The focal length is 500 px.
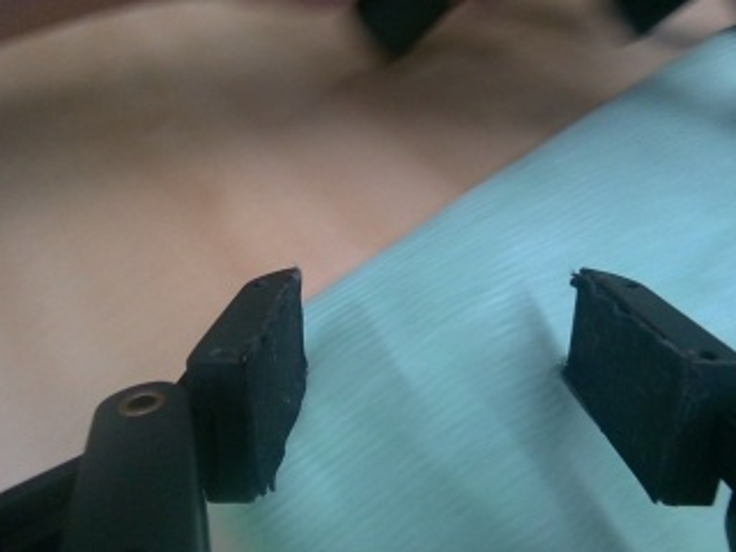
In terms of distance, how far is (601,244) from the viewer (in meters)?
0.139

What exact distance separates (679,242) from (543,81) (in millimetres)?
76

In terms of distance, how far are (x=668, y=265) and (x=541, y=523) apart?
86 mm

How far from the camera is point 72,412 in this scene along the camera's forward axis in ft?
0.417

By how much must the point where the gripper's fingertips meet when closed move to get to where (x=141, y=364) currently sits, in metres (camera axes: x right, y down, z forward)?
(-0.073, 0.017, 0.021)

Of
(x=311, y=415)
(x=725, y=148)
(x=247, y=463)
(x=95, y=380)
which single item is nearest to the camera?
(x=247, y=463)

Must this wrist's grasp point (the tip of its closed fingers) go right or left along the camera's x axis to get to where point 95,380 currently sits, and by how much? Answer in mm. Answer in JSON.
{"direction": "left", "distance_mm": 84}

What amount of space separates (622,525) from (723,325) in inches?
2.78

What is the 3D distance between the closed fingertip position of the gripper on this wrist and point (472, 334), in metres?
0.011

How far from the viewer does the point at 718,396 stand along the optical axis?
64 mm

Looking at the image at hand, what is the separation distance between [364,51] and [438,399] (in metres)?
0.145

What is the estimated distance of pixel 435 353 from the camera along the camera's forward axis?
0.109 meters

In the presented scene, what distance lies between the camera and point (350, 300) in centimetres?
12.6

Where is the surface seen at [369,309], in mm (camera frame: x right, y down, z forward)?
(0, 8, 122)

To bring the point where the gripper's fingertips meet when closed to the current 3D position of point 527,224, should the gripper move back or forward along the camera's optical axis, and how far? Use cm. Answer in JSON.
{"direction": "forward", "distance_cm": 3.4}

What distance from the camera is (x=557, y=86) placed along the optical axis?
6.92 inches

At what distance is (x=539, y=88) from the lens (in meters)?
0.176

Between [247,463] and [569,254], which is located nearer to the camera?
[247,463]

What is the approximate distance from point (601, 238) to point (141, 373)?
13.1cm

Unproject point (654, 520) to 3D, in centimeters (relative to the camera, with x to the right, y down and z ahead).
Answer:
(5.2, 4.4, 8.7)

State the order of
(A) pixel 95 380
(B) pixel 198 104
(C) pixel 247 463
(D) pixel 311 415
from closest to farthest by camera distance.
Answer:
(C) pixel 247 463 → (D) pixel 311 415 → (A) pixel 95 380 → (B) pixel 198 104

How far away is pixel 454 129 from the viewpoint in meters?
0.168

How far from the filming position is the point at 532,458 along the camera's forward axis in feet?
0.307

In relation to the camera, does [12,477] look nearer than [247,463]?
No

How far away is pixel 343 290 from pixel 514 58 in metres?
0.118

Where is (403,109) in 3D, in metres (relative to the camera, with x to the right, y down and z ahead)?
(0.013, -0.059, 0.175)
